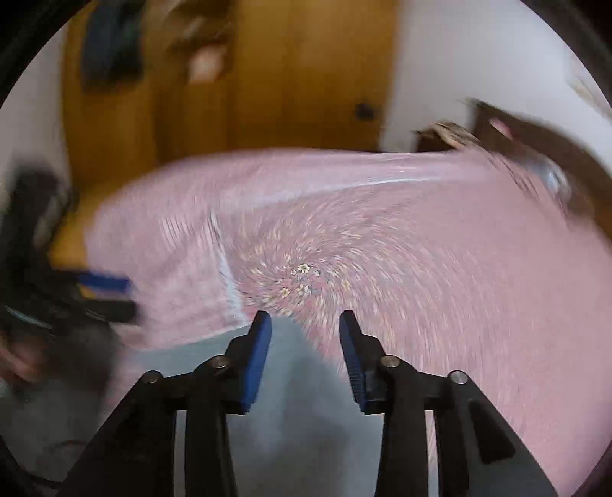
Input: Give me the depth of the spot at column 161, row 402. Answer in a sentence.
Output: That's 2.1 in.
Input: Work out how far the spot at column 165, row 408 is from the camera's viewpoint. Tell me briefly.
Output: Depth: 2.1 in.
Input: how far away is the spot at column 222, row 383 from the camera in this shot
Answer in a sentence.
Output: I'd estimate 2.6 in.
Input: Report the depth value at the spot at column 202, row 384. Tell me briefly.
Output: About 2.5 in from the camera.
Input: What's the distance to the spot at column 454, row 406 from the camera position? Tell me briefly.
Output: Roughly 2.1 in.
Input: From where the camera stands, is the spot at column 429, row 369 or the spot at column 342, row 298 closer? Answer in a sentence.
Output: The spot at column 429, row 369 is closer to the camera.
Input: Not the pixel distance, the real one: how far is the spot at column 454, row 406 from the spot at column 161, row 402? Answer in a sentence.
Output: That's roughly 3.7 in.
